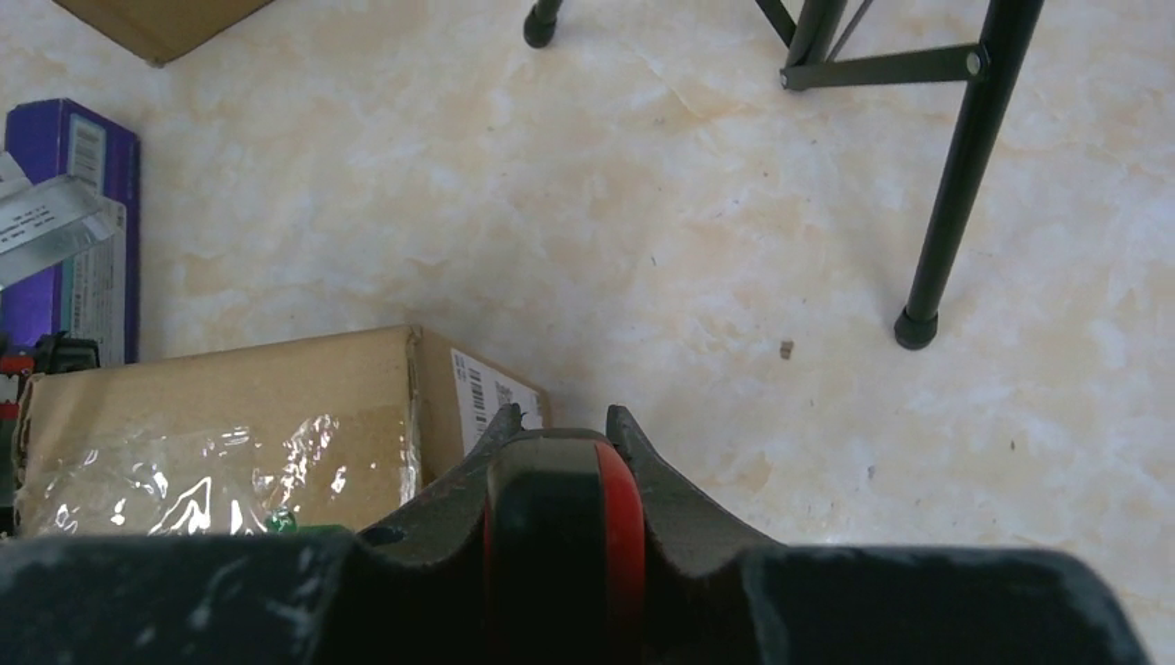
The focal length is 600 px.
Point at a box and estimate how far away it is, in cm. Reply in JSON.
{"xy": [197, 444], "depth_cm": 16.0}
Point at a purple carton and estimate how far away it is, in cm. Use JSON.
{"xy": [79, 297], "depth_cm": 33.8}
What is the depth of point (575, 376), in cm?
33.0
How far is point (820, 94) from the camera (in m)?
0.34
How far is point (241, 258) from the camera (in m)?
0.37
